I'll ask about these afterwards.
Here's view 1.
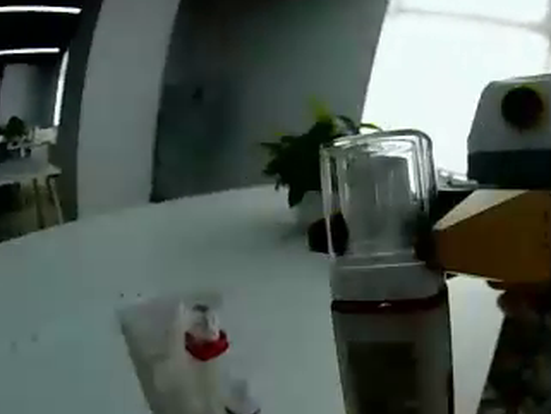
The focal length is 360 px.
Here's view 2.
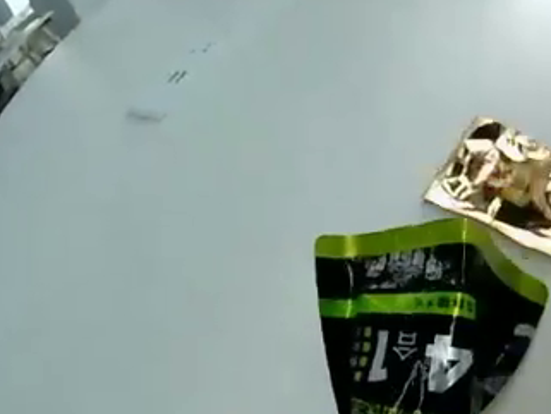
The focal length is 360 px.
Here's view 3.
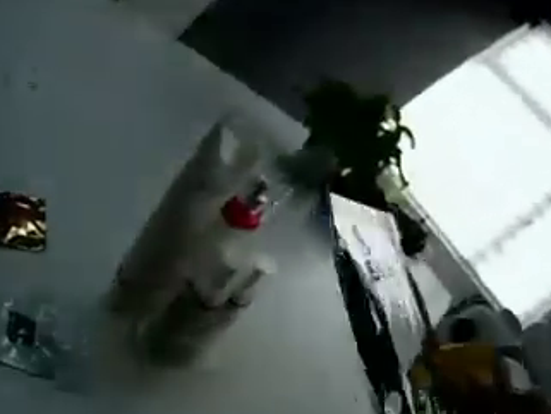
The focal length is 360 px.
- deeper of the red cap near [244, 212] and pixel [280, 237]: Pixel [280, 237].
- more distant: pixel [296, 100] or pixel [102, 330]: Pixel [296, 100].
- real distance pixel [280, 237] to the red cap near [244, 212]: 0.4 meters.
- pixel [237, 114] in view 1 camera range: 3.0 meters.
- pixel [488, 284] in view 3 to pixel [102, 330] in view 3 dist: 2.3 meters.
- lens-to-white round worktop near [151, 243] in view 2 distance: 0.2 meters.
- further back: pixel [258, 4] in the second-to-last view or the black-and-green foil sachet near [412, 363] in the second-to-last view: Pixel [258, 4] in the second-to-last view.
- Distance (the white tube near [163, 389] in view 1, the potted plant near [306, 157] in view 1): 0.8 meters.
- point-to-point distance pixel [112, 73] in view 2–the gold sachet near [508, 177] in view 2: 0.4 meters.
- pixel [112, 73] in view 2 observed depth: 0.4 meters.
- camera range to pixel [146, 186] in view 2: 0.2 meters.
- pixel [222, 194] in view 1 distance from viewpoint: 1.5 meters.
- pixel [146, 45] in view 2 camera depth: 0.4 meters.
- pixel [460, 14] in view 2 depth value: 0.2 meters.
